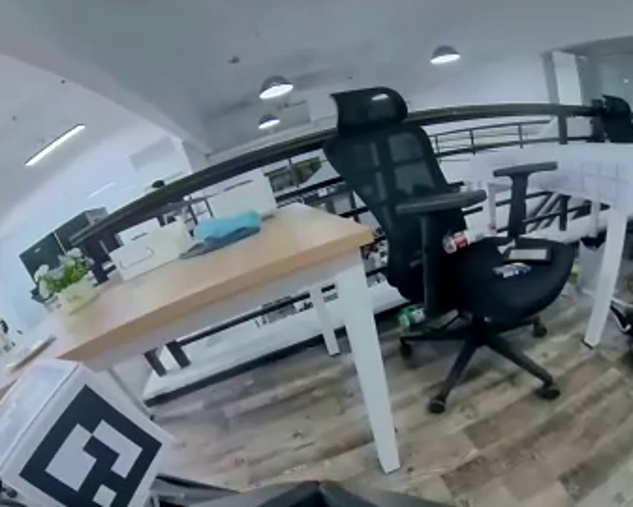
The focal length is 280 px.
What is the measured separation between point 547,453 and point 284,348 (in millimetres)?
1219

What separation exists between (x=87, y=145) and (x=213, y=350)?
4.61 meters

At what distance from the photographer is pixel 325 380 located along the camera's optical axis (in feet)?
3.85

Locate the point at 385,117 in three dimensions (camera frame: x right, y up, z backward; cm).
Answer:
(27.1, 55.7, -114.2)

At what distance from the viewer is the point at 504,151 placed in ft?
4.03

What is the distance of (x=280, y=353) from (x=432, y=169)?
113.2cm

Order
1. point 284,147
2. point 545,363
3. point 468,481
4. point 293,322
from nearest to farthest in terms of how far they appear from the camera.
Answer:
point 468,481
point 545,363
point 284,147
point 293,322

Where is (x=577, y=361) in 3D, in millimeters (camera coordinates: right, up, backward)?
(1046, -357, -831)

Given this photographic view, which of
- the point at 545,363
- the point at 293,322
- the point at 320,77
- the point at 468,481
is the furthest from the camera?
the point at 320,77

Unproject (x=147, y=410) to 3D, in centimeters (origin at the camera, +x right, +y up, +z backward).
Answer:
(-93.3, -79.2, -124.2)

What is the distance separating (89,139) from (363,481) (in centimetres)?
564.5

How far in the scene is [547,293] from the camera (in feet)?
2.15

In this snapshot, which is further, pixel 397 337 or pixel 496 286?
pixel 397 337

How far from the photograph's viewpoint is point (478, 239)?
1.08m

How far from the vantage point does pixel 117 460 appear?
0.09 m

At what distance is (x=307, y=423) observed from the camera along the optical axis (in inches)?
37.76

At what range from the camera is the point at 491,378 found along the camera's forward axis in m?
0.91

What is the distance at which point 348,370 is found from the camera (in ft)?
3.92

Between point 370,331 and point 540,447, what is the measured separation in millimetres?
707

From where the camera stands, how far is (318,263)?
46.3 centimetres

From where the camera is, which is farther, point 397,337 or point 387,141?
point 397,337

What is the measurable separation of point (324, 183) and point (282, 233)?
2.727 ft

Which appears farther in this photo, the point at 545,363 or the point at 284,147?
the point at 284,147
